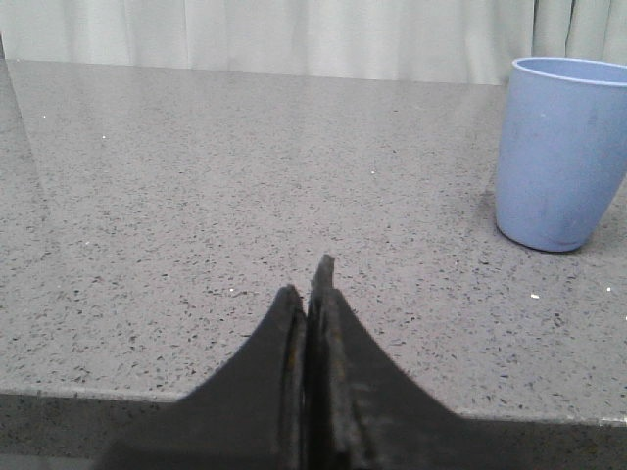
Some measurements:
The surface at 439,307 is 0.0 in above the work surface.
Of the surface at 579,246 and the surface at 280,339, the surface at 579,246 is lower.
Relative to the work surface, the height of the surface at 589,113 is 3.5 in.
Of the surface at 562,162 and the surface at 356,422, the surface at 562,162 is lower.
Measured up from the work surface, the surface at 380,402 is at 3.8 in.
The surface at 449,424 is 3.9 in above the work surface.
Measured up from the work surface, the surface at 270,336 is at 3.6 in.
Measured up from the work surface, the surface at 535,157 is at 2.4 in.
